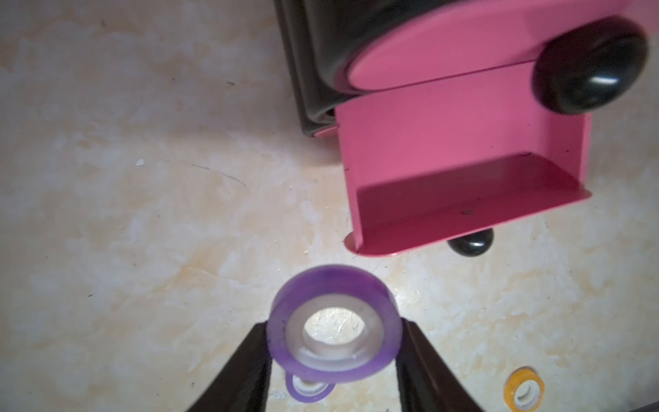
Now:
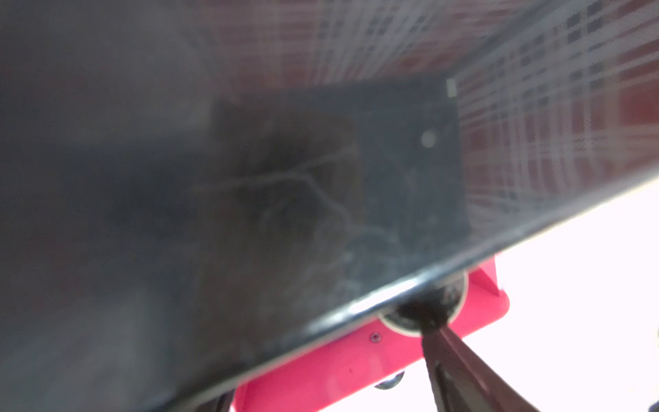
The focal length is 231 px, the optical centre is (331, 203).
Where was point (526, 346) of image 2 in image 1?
[559, 290]
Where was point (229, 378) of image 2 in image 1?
moved
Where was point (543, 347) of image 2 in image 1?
[573, 294]
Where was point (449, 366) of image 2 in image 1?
on the gripper
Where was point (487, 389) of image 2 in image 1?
on the gripper
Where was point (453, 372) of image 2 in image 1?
on the gripper
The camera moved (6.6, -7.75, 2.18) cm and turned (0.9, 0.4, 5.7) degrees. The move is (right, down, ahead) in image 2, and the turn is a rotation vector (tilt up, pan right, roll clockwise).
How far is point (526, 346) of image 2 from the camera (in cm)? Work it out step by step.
In image 1: (559, 290)
Lens distortion: small, but non-square pixels can throw off triangulation
Depth: about 26.8 cm
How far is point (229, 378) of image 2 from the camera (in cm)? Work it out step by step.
In image 1: it moved, so can't triangulate
Depth: about 8.0 cm
